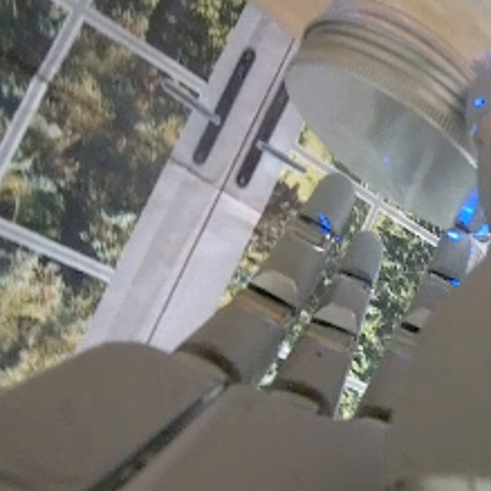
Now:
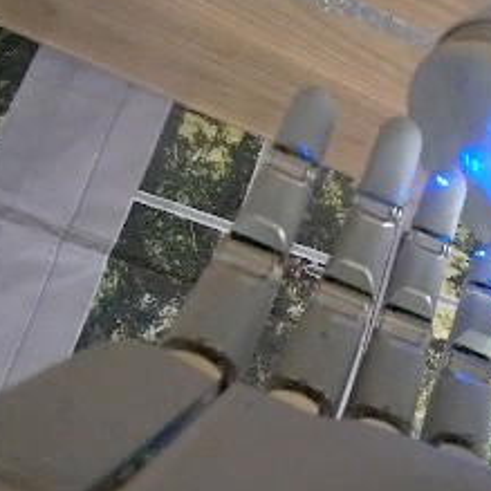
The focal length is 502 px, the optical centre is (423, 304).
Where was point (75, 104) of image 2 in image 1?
out of view
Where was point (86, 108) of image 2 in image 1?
out of view
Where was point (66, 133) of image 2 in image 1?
out of view
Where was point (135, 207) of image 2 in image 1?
out of view
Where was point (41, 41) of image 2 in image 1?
out of view
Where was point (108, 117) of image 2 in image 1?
out of view
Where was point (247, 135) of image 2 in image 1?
out of view
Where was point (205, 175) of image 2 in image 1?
out of view
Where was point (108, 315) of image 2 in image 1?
out of view
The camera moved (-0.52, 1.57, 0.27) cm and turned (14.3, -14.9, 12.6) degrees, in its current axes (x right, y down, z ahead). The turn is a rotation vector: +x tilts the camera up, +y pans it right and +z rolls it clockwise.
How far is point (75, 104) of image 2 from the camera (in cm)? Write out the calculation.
Same point in image 1: out of view, so can't triangulate
Depth by eye ≈ 54.5 cm
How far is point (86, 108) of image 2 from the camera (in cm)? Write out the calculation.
Same point in image 1: out of view, so can't triangulate
Depth by eye ≈ 54.7 cm
